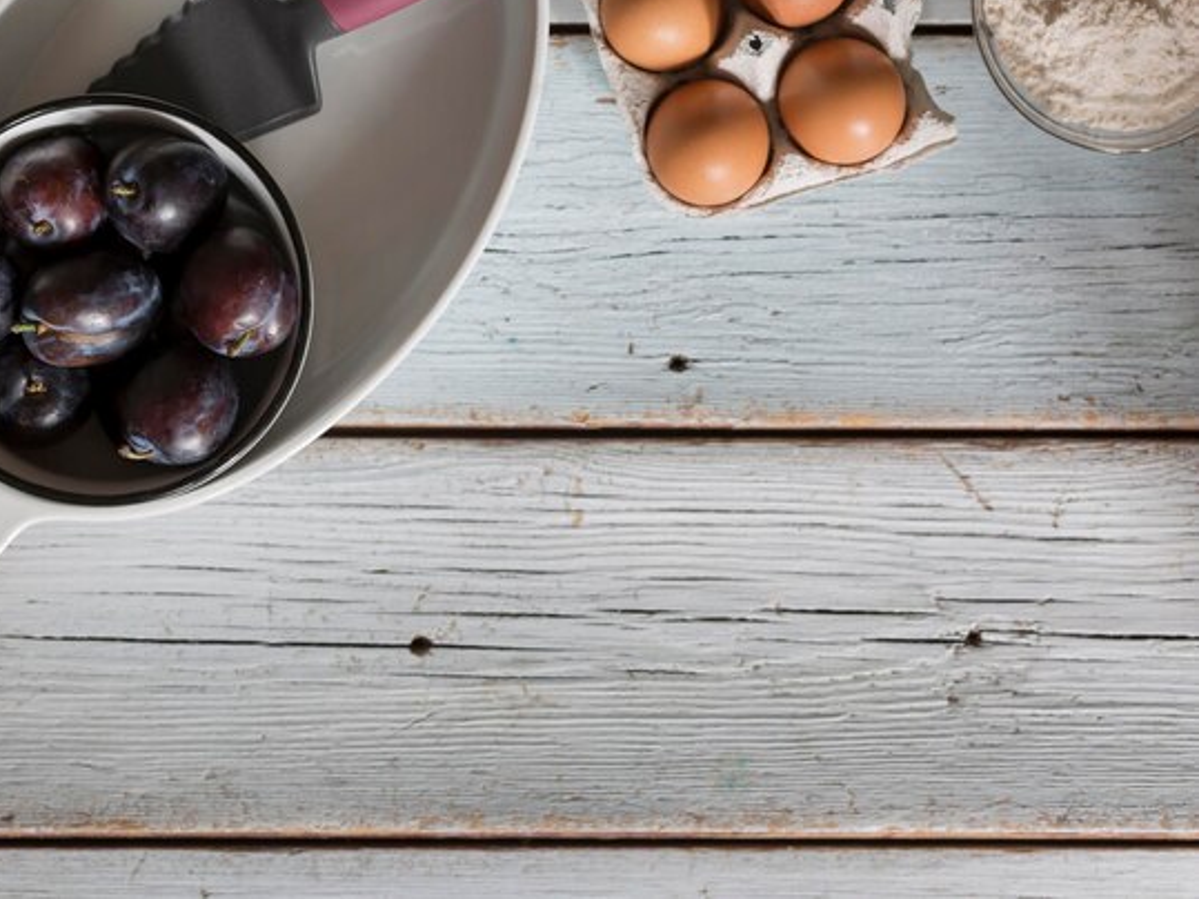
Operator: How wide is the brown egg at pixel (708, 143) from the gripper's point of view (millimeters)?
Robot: 45 mm
